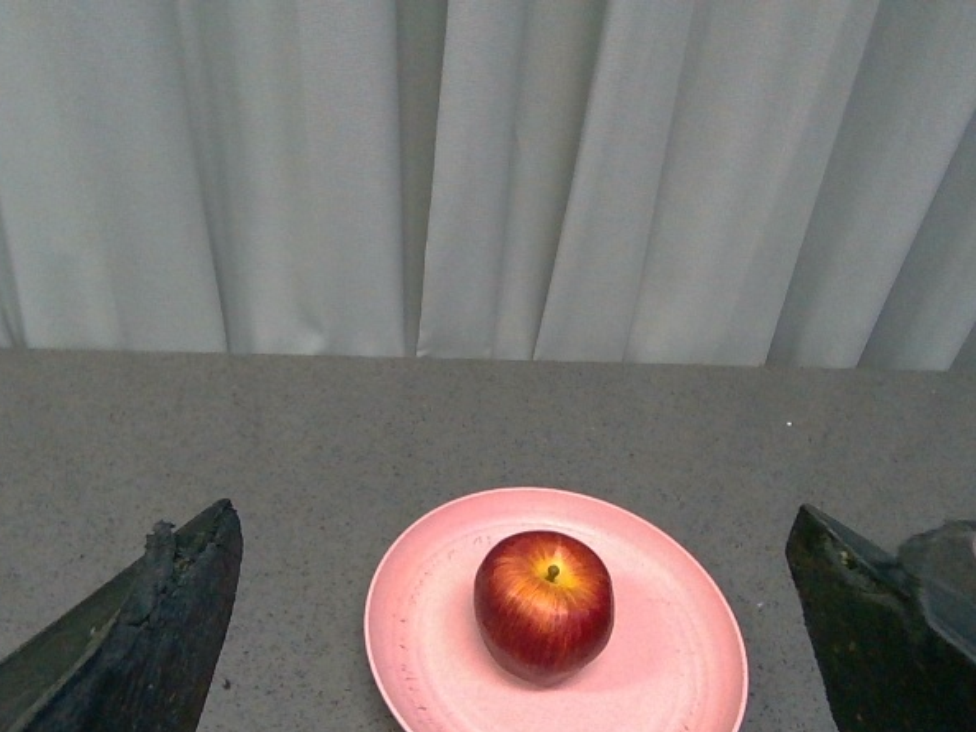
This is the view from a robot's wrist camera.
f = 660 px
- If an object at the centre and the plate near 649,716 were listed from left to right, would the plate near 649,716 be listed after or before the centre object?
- After
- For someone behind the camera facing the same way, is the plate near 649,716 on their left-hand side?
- No
